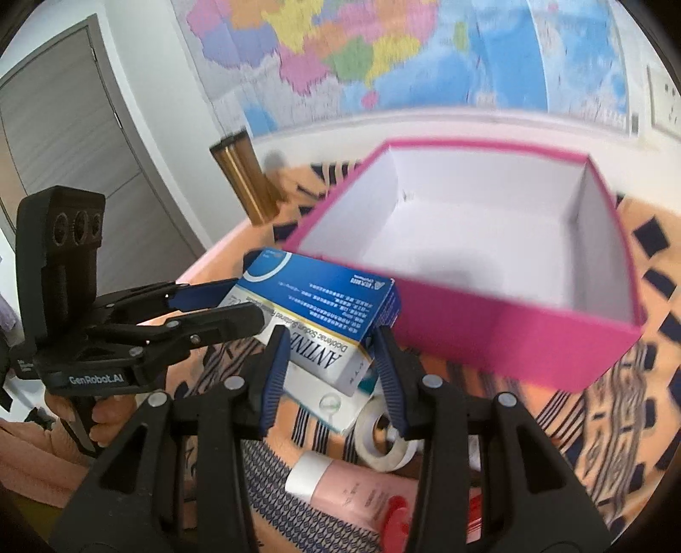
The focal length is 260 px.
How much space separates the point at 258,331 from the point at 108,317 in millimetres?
102

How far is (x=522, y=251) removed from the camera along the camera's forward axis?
0.817ft

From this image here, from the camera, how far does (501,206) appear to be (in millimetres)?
299

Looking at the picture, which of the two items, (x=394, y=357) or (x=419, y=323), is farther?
(x=419, y=323)

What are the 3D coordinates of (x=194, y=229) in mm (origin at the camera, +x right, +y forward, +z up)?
(-775, 1345, 219)

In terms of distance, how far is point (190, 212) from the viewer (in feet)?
4.248

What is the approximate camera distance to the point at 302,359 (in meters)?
0.116

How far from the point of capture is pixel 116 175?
0.940 metres

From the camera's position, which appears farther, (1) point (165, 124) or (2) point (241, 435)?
(1) point (165, 124)

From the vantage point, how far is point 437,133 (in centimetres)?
32.8

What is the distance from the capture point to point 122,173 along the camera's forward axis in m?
0.962

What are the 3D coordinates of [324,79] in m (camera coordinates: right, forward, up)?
(-0.009, 0.368, 0.325)

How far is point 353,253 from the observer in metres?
0.325

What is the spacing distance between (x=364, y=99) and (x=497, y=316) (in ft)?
1.253

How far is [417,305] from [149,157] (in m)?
1.462

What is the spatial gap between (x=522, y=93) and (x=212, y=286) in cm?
40.1

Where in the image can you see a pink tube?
[353,494]
